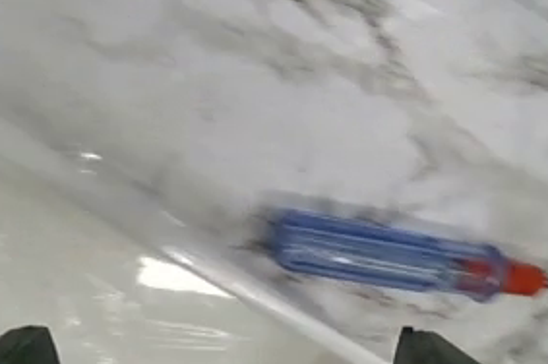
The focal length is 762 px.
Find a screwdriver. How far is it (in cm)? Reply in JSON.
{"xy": [398, 256], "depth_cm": 28.4}
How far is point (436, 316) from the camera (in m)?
0.324
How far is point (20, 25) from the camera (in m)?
0.234
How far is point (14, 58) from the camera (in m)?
0.237
